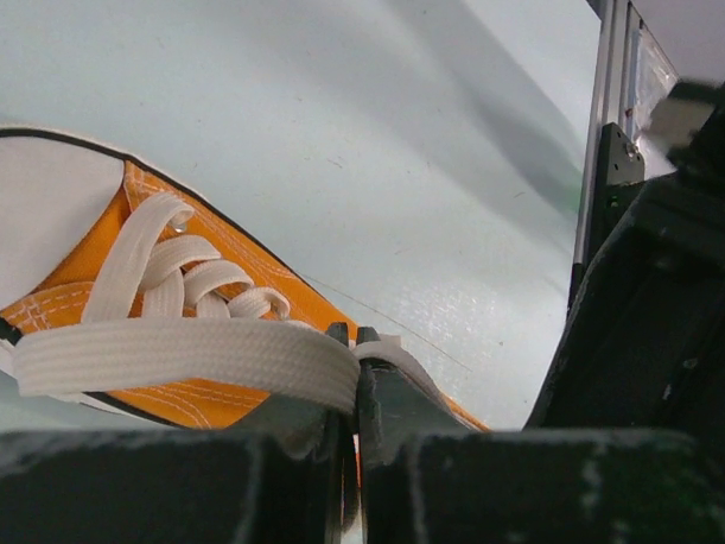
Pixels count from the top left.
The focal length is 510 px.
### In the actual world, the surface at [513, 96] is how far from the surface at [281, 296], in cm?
30.9 cm

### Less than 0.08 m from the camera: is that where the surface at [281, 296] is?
no

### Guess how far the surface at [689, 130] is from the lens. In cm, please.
7.6 cm

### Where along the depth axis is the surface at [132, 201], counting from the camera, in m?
0.168 m

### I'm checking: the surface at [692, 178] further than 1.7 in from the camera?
yes

